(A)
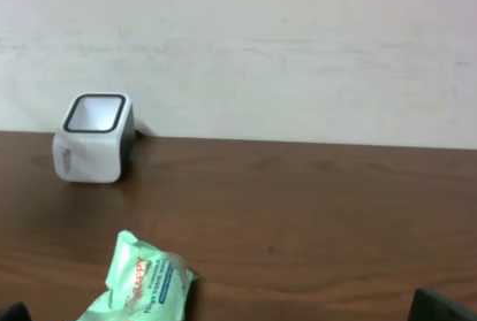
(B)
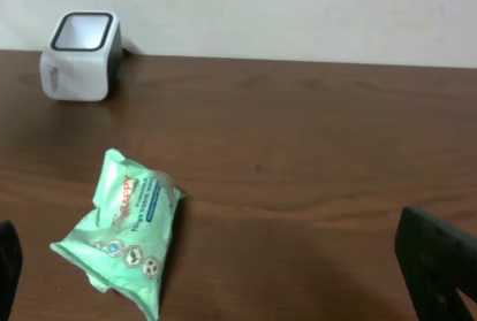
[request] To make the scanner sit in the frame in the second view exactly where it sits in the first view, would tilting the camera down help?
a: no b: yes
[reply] a: no
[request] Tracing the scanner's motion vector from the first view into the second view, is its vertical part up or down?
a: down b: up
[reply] b: up
